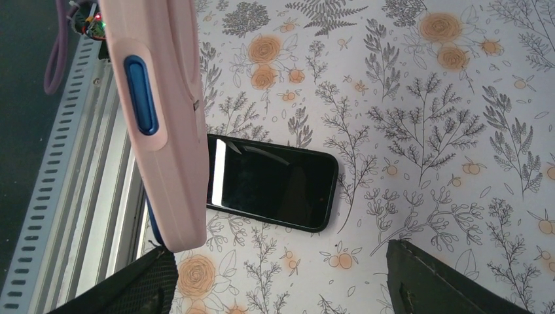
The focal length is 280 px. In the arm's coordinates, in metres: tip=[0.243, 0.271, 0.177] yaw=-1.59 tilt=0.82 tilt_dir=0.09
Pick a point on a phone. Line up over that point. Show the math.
Phone: pixel (275, 183)
Where the gripper would land: (309, 265)
Offset right in the image ≈ -0.029 m
Offset up in the image ≈ 0.074 m
Image right, in the arm's axes = (cos(yaw), sin(yaw)) = (cos(-1.59), sin(-1.59)) = (-0.019, -1.000)
Image up, in the arm's axes = (-sin(yaw), cos(yaw)) = (1.000, -0.019)
Move = offset right × image right + offset up × image up = -0.029 × (-0.019, -1.000) + 0.074 × (1.000, -0.019) = (0.075, 0.028) m
New position = tip + move = (0.243, 0.271) + (0.075, 0.028) = (0.318, 0.299) m
Length of the move = √(0.075² + 0.028²) = 0.080 m
Lined up already (within 0.02 m)? 0.080 ≥ 0.02, so no
